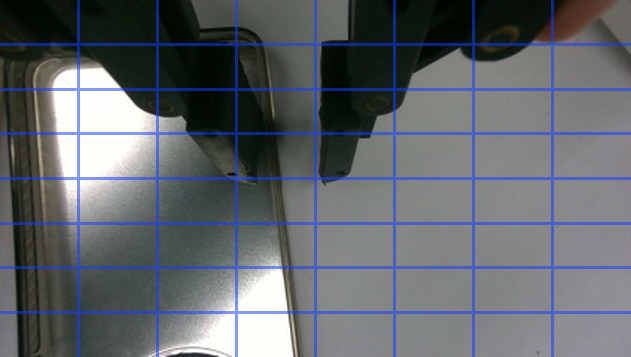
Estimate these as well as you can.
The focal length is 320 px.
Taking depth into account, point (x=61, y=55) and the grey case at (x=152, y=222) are 2.5 inches apart.
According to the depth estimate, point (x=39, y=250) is 4.1 inches from the camera.
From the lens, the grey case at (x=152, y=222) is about 4.2 inches away.
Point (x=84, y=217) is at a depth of 4.2 inches.
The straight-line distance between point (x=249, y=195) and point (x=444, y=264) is 2.9 inches.
